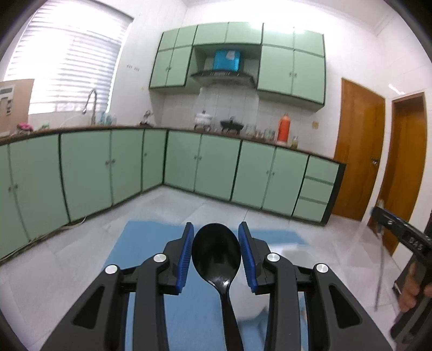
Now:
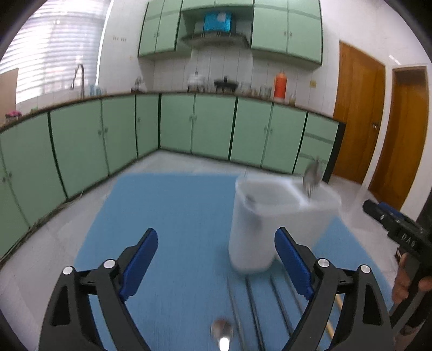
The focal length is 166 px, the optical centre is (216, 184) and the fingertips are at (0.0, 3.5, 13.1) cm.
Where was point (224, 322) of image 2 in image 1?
out of view
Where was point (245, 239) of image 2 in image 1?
[241, 289]
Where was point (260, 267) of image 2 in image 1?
[251, 315]
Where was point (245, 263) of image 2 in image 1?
[239, 311]
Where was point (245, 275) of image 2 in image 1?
[239, 322]
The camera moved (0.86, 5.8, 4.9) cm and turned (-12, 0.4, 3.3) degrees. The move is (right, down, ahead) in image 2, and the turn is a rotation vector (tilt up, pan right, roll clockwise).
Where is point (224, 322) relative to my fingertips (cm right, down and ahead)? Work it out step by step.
Same point in image 1: out of view, so can't triangulate
Depth by eye ~ 14.1 cm
Right of the camera ~ 0.9 cm
Down from the camera ~ 16.0 cm
Offset = (right, down, depth) - fingertips = (0.9, 16.0, 14.1) - (0.0, 3.5, 13.1) = (0.9, 12.5, 1.0) cm
If I closed now, would that point be between the fingertips? no
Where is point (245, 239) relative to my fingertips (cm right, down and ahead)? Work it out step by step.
Same point in image 1: (241, 289)
Lens distortion: too large to triangulate
Depth by eye ~ 18.4 cm
Right of the camera ~ 3.4 cm
Down from the camera ~ 6.5 cm
Offset = (right, down, depth) - fingertips = (3.4, 6.5, 18.4) - (0.0, 3.5, 13.1) = (3.4, 3.0, 5.3) cm
If I closed now, would that point be between the fingertips? no
